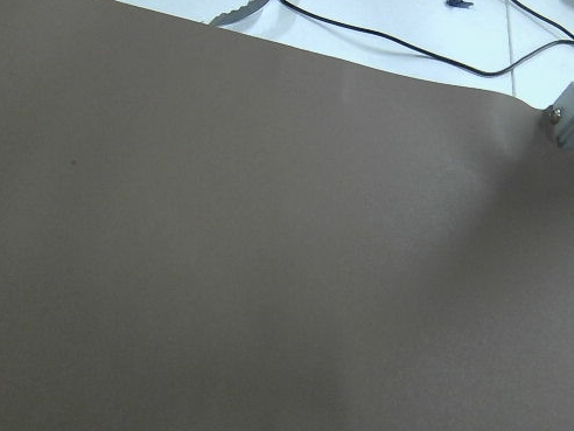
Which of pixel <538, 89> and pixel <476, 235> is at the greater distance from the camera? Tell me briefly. Looks like pixel <538, 89>.
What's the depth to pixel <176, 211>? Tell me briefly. Pixel <176, 211> sits about 9.9 inches away.
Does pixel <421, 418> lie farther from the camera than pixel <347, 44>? no
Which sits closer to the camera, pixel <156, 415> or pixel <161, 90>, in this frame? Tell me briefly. Pixel <156, 415> is nearer the lens.
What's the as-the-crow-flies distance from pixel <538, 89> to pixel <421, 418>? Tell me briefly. They're about 15.4 inches apart.
